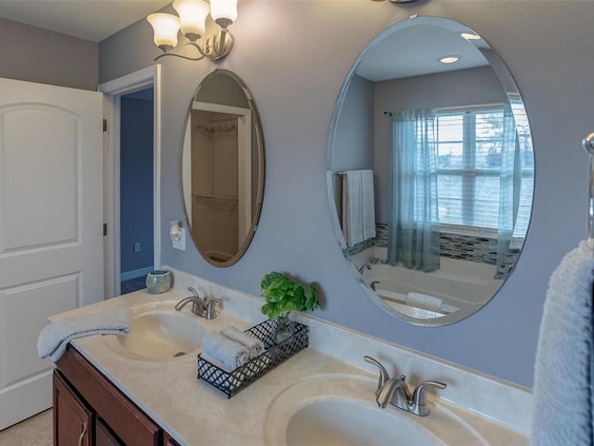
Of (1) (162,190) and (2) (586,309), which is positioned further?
(1) (162,190)

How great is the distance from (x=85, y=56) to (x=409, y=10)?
7.28 ft

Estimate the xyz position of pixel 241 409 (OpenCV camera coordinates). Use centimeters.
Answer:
(-15, 49, 97)

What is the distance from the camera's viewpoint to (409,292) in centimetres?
108

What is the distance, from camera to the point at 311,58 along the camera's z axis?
1270 millimetres

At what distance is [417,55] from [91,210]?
85.3 inches

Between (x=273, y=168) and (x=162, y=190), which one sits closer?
(x=273, y=168)

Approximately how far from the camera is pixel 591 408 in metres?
0.36

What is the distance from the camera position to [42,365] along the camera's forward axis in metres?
2.23

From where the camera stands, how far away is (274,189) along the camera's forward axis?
1440 mm

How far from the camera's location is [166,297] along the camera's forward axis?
1795 mm

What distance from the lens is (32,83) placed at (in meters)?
2.07

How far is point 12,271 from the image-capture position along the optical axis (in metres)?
2.06

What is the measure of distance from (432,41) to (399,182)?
39 centimetres

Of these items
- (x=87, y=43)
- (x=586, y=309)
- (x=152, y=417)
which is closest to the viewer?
(x=586, y=309)

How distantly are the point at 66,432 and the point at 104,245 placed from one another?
53.2 inches

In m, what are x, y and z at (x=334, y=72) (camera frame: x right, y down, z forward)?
(0.12, -0.50, 1.21)

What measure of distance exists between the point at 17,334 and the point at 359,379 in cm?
205

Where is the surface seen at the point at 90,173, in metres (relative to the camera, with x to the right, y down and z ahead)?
(-1.32, -0.31, 2.34)

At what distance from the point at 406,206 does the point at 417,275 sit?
0.68ft

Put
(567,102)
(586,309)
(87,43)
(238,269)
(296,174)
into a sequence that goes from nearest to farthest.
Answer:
1. (586,309)
2. (567,102)
3. (296,174)
4. (238,269)
5. (87,43)

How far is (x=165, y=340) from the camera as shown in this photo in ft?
5.35

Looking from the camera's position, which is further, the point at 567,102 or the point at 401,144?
the point at 401,144
